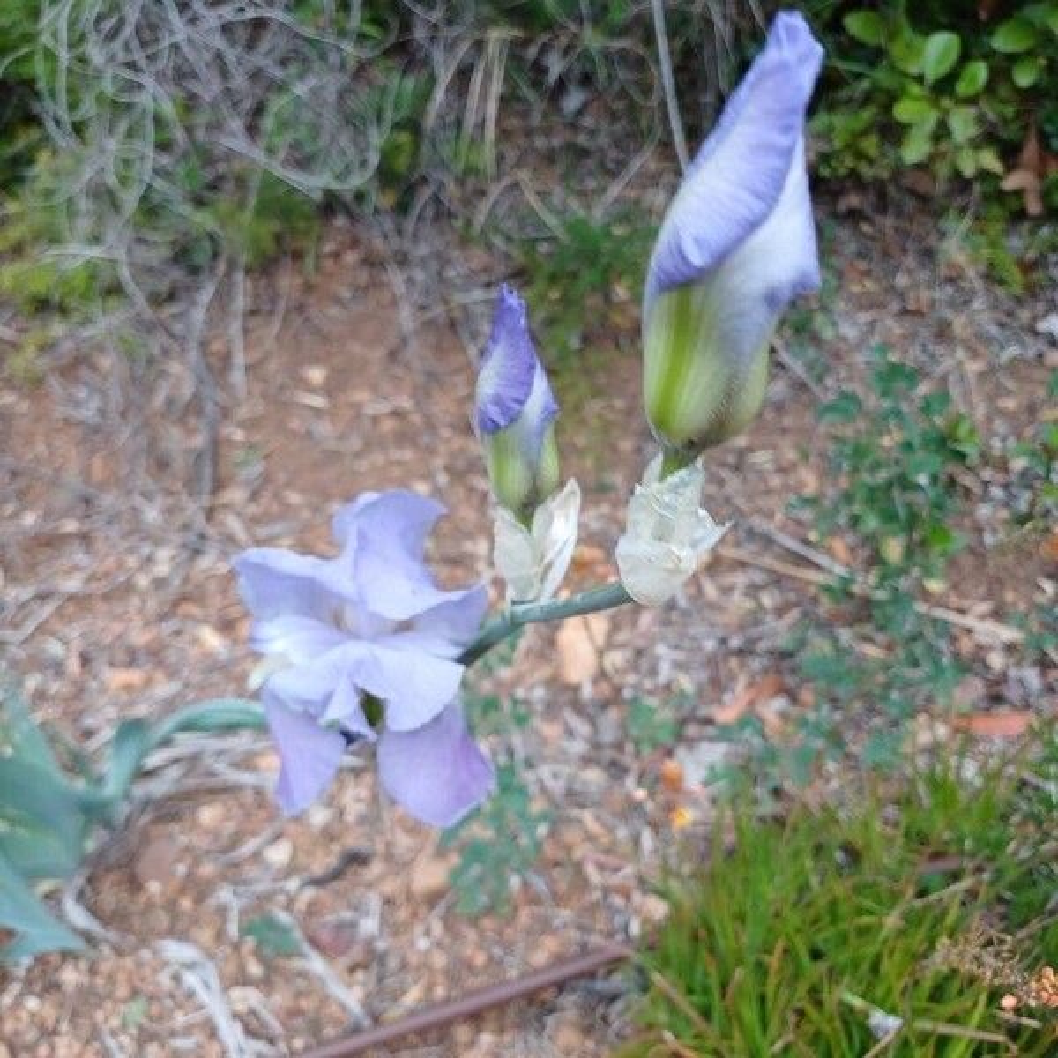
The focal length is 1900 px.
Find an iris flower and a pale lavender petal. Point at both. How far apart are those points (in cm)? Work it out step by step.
Iris flower: pixel (732, 251), depth ≈ 34.7 cm
Pale lavender petal: pixel (741, 159), depth ≈ 34.0 cm
Difference across the image ≈ 1.5 cm
Depth difference = 34.7 − 34.0 = 0.7 cm
Total distance = √(difference across the image² + depth difference²) = √(1.5² + 0.7²) = 1.7 cm
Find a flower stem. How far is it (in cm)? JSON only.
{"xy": [543, 614], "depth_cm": 42.3}
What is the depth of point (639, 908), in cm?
62.9
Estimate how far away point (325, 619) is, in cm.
45.2
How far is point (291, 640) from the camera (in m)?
0.438
